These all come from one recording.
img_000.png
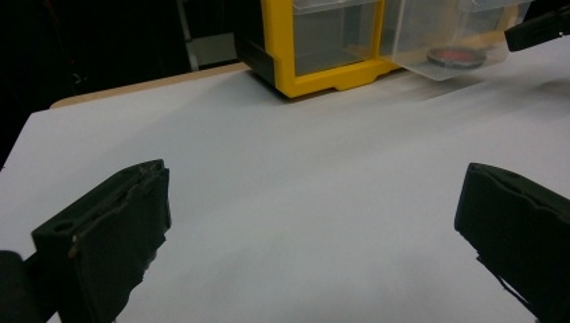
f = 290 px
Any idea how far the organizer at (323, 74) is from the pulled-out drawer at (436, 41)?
118 mm
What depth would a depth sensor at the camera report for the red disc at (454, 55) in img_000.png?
291 mm
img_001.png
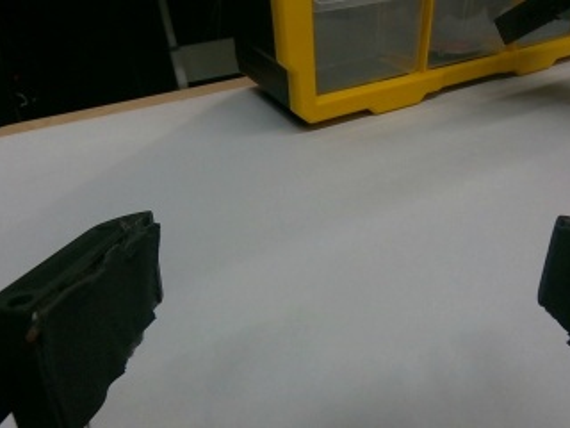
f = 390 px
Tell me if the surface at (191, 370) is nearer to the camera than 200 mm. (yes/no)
yes
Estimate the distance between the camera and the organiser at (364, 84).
339 mm
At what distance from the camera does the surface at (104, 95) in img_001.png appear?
1434 mm
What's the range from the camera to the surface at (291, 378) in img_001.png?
153 mm
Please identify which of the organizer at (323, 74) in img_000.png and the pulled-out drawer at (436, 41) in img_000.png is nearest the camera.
the pulled-out drawer
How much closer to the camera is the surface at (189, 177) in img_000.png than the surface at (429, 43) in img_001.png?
109 mm
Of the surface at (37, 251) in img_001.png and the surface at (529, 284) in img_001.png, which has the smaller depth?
the surface at (529, 284) in img_001.png
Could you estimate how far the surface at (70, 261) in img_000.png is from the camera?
57 mm
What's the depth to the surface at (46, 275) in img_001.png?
66 mm
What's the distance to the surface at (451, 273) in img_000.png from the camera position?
156 mm
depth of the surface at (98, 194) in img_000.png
72 mm
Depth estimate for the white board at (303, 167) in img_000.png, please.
238 mm
